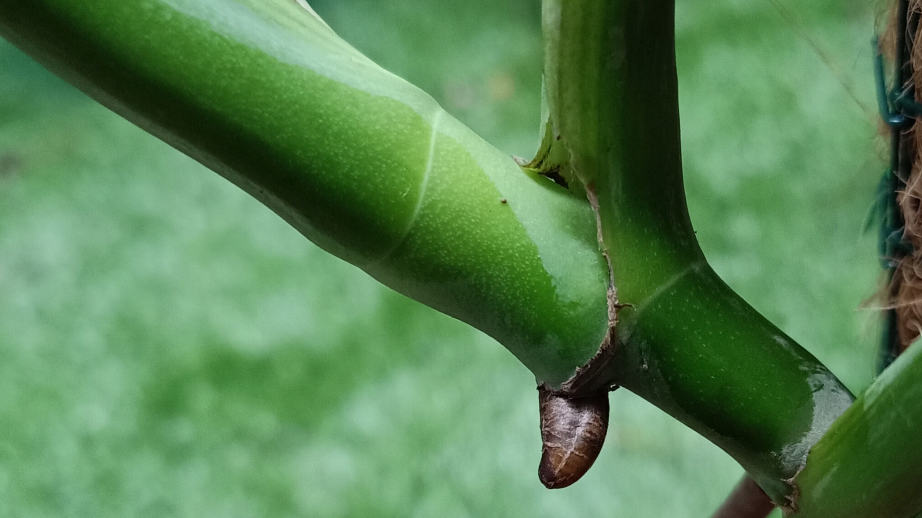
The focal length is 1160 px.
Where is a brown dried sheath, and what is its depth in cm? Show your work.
Position in the image: (570, 435)
Edge pixels: (556, 488), (580, 397)
Apparent span = sqrt((580 - 556)^2 + (488 - 397)^2) = 94 px
Physical span ≈ 1.4 cm
Distance = focal length * physical span / apparent span = 1160 * 1.4 / 94 = 17.3 cm
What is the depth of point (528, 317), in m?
0.170
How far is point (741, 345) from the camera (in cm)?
17.3
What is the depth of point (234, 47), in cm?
15.2
